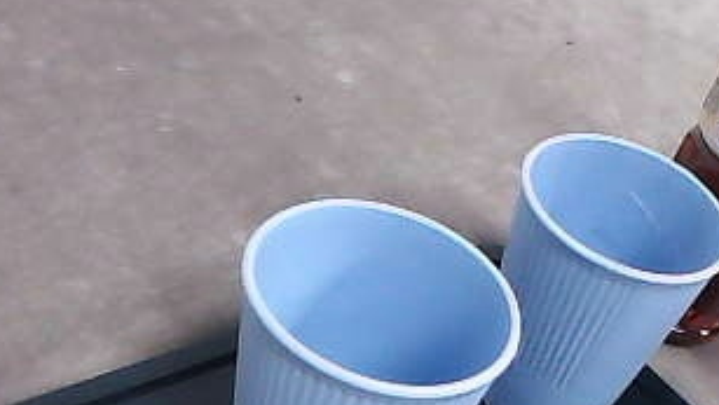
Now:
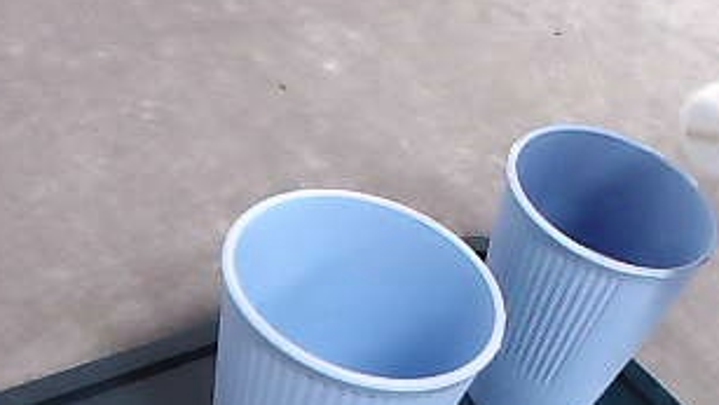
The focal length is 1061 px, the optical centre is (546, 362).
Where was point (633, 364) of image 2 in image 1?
[647, 369]
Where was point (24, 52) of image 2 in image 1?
[44, 67]
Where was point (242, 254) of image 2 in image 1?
[261, 263]
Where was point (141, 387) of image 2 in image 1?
[161, 396]
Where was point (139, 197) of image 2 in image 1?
[158, 209]
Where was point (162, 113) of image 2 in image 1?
[180, 126]
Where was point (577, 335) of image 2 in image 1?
[591, 342]
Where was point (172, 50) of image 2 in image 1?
[189, 63]
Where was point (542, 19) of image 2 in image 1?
[554, 29]
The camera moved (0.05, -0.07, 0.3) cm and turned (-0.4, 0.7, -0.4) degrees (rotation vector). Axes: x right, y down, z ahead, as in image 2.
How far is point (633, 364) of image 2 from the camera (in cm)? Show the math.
In image 1: (647, 369)
Lens distortion: small
Corrected for the turn = (647, 369) rotated by (0.4, -0.7, 0.4) degrees = (634, 362)
Disparity in y = 362 - 364 = -2 px, too small to triangulate
Depth by eye ~ 51.0 cm
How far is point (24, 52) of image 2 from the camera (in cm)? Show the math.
In image 1: (44, 67)
Lens distortion: small
Corrected for the turn = (44, 67) rotated by (0.4, -0.7, 0.4) degrees = (29, 54)
Disparity in x = 29 - 24 = 5 px, too small to triangulate
Depth by eye ~ 51.5 cm
